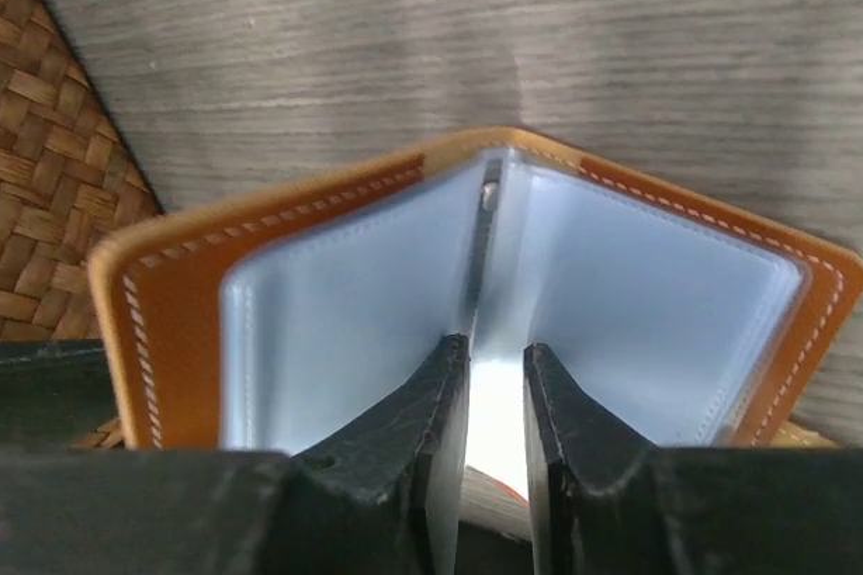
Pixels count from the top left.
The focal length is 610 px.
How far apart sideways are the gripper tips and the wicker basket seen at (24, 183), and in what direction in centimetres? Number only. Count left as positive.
14.5

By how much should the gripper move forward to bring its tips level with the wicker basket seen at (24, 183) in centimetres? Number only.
5.9

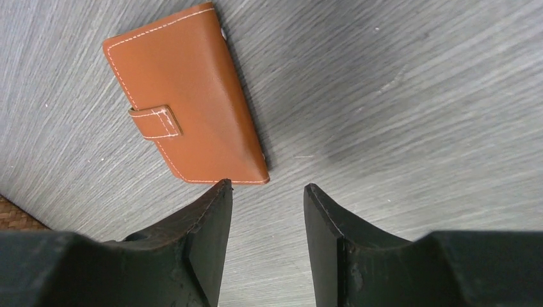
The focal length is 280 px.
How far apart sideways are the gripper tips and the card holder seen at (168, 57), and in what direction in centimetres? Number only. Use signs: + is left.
5.3

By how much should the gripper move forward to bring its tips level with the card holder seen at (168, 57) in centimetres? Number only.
5.2

